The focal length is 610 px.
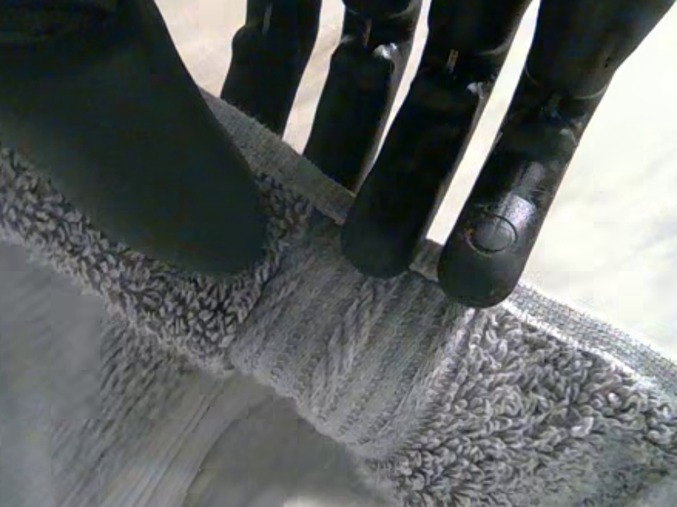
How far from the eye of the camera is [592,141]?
0.691 meters

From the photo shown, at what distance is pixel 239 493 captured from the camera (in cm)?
54.7

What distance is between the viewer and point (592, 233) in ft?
2.164

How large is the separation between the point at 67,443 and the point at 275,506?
0.672ft

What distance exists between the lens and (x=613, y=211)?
66.8cm

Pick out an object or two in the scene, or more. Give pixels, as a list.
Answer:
- towel [529, 419]

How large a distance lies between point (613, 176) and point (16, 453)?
2.196ft

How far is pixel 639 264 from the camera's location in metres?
0.654

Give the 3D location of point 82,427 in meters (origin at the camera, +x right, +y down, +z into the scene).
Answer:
(-0.242, 0.165, 0.549)

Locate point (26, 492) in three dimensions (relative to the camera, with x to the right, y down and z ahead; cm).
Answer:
(-28.8, 22.1, 52.8)

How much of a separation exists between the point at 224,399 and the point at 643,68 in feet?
1.935

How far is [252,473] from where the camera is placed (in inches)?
21.74

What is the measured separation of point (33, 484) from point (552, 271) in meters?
0.551

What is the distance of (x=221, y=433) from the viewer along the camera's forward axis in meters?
0.558

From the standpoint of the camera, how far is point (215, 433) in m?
0.557
